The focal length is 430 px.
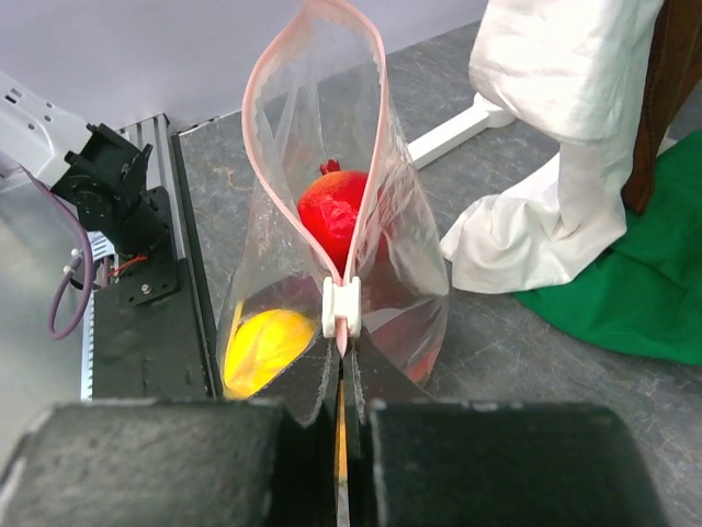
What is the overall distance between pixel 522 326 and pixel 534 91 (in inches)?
9.04

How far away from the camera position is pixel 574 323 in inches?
14.50

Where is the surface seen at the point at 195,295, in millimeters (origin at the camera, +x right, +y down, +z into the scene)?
(-174, 35, 487)

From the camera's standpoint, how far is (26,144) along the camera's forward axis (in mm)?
389

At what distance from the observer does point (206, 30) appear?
677 millimetres

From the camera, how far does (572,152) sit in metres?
0.332

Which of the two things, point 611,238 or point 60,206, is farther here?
point 60,206

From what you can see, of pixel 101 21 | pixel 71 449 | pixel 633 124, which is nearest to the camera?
pixel 71 449

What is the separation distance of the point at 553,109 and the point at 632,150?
133 millimetres

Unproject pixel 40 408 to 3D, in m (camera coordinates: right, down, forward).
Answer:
(-0.314, 0.147, 0.432)

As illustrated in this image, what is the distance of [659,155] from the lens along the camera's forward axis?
0.430 m

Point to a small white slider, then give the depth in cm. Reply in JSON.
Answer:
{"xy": [341, 305], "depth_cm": 11.9}

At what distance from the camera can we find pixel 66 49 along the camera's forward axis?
24.84 inches

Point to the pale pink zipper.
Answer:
(380, 121)

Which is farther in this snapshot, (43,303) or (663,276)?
(43,303)

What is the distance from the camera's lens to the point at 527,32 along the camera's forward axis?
0.713 feet

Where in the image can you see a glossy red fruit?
(335, 214)

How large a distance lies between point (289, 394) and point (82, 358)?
1.563ft

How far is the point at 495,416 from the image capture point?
0.033 meters

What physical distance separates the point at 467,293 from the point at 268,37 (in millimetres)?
564
